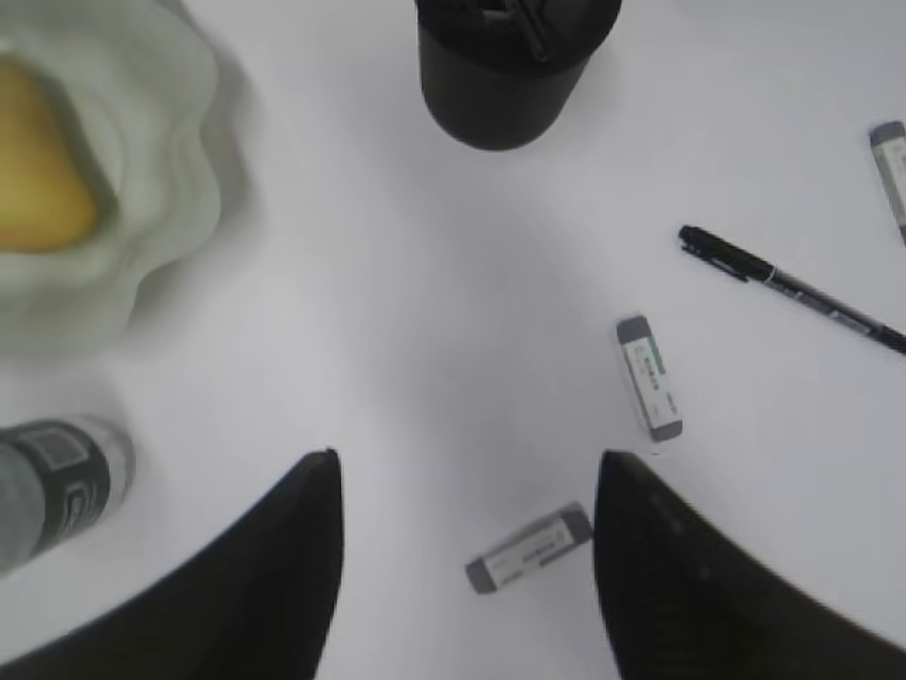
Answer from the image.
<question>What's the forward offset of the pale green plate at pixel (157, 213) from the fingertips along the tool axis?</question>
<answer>Looks like 8.5 inches.</answer>
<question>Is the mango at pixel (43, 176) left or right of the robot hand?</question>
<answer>Hmm, left.</answer>
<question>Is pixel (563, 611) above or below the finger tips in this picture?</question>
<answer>In the picture, pixel (563, 611) is below the finger tips.</answer>
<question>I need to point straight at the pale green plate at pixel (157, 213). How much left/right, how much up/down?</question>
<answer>Correction is 5.5 inches to the left and 0.0 inches up.</answer>
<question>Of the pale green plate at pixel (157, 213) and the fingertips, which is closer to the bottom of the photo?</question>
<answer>The fingertips are closer to the bottom edge than the pale green plate at pixel (157, 213).</answer>
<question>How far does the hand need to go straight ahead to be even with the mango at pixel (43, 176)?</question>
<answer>Around 8.4 inches forward.</answer>
